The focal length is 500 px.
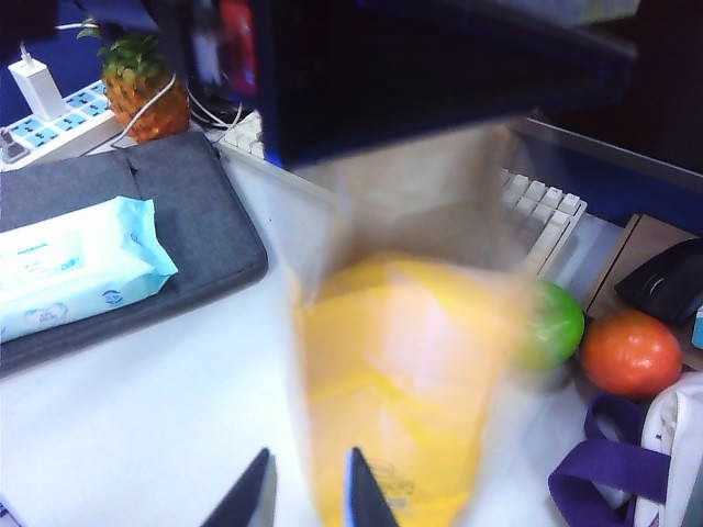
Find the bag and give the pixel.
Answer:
[394, 385]

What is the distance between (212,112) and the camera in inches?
27.77

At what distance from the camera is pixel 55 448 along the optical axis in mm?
427

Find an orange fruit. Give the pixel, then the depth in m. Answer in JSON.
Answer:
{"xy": [632, 350], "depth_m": 0.402}

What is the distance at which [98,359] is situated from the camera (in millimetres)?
484

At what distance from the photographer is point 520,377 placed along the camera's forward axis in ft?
1.533

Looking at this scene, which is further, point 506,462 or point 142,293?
point 142,293

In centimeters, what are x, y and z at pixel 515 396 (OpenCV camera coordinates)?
(14.3, 12.3, 45.5)

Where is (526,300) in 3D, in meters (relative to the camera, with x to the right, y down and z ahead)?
(0.151, 0.034, 0.446)

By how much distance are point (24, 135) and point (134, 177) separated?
185 mm

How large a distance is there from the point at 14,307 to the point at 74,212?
12.1 cm

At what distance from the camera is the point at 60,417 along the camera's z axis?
0.445 metres

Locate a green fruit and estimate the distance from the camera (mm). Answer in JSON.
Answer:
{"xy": [554, 323], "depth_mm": 429}

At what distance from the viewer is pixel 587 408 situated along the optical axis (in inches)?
17.53

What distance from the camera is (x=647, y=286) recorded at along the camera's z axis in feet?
1.498

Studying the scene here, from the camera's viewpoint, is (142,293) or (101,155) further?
(101,155)

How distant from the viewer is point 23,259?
0.476 meters

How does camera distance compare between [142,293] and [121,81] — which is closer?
[142,293]

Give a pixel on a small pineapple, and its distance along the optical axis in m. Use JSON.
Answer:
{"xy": [136, 73], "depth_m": 0.618}

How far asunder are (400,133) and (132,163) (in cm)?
59.8

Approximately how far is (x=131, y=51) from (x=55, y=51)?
0.169m
